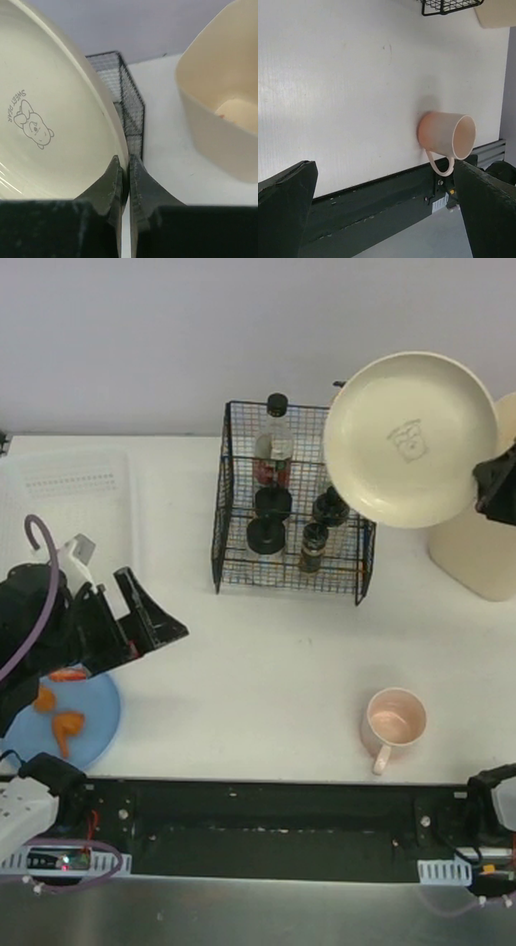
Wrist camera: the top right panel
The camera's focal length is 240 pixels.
The side offset from the fingertips to the pink mug at column 445, row 133 works out to 110 millimetres to the right.
In camera coordinates, the pink mug at column 445, row 133 has a depth of 452 millimetres.
